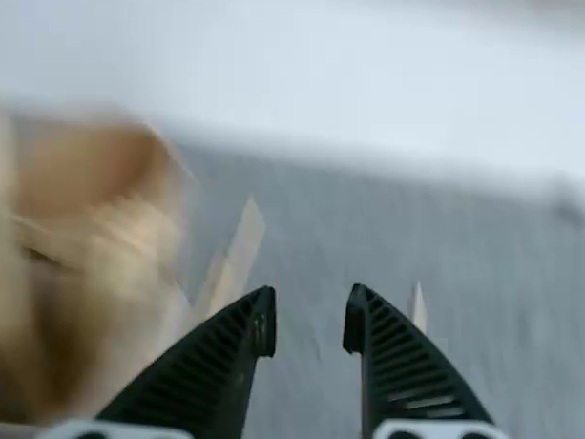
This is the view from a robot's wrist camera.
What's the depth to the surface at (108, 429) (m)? Around 0.073 m.
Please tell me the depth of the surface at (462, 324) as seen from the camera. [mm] 360 mm or so.
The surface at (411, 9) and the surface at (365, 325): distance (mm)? The distance is about 358 mm.
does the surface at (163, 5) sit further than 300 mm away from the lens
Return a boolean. True
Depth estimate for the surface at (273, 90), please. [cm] It's about 45.3 cm away.
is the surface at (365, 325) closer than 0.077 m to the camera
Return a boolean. False
